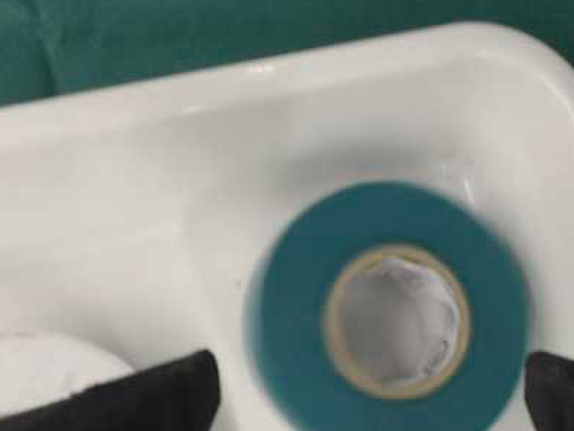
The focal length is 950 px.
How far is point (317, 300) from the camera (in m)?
0.23
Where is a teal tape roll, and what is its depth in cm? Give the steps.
Location: (390, 322)
Opposite edges: (283, 235), (495, 417)
Span in pixels = √((495 − 283)² + (417 − 235)²) = 279 px
Physical span ≈ 7.0 cm
Depth = focal length × physical span ÷ span in pixels = 950 × 7.0 ÷ 279 = 23.8 cm
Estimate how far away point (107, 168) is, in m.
0.23
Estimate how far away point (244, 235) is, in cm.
25.2
